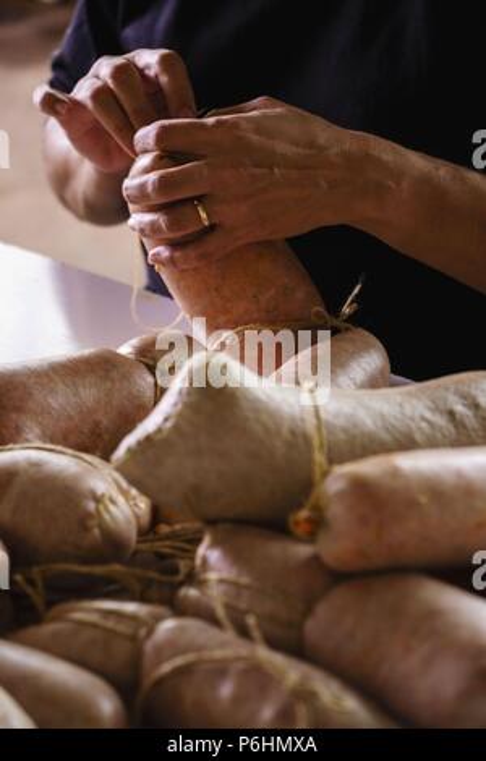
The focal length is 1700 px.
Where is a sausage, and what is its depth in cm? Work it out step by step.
Location: (240, 684)
Edges: (143, 664), (389, 719)
Span in pixels = √((389 - 143)² + (719 - 664)²) = 252 px
Physical span ≈ 13.0 cm
Distance from the camera = focal length · physical span / span in pixels = 1700 · 13.0 / 252 = 87.7 cm
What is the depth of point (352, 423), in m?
0.99
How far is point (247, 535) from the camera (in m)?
0.94
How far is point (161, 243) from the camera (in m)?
1.26
